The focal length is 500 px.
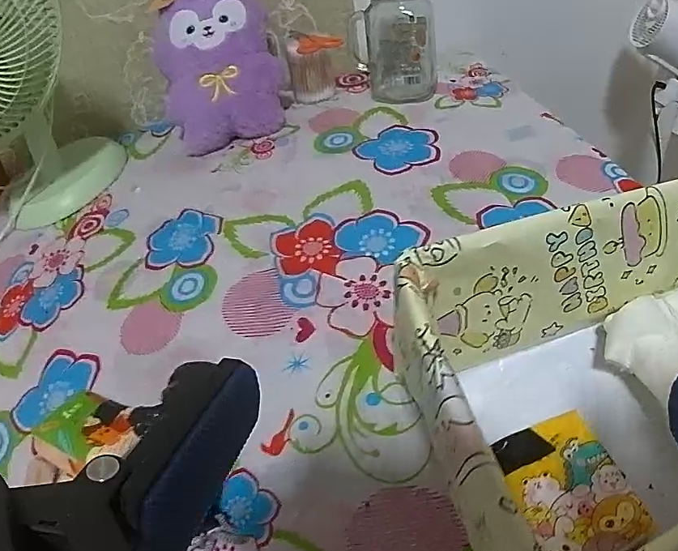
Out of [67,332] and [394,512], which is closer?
[394,512]

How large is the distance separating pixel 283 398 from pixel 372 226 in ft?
0.525

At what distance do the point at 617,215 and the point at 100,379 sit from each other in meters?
0.341

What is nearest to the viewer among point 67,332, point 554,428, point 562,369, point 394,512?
point 554,428

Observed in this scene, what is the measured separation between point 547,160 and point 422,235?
15.4cm

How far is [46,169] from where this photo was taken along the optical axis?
50.9cm

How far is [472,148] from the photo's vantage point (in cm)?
45.0

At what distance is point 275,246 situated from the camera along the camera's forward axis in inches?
15.40

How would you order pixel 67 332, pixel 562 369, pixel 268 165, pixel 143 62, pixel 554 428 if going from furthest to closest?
pixel 143 62 → pixel 268 165 → pixel 67 332 → pixel 562 369 → pixel 554 428

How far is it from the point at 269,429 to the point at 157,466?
0.658 feet

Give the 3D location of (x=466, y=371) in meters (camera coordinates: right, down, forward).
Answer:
(0.067, 0.053, 0.260)

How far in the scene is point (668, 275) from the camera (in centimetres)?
24.3

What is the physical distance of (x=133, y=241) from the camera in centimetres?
43.7

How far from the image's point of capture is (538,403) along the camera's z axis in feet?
0.791

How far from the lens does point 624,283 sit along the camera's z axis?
238mm

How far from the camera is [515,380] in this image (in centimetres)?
25.2

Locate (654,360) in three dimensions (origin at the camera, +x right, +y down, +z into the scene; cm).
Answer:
(15.4, 4.7, 21.1)

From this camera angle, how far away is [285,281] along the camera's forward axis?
36.0 centimetres

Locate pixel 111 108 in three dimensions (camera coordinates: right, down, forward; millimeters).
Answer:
(-327, -213, 614)

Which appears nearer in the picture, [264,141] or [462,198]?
[462,198]

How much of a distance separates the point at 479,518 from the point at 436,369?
0.173ft

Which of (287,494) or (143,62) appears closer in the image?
(287,494)

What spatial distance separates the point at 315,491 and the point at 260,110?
408mm
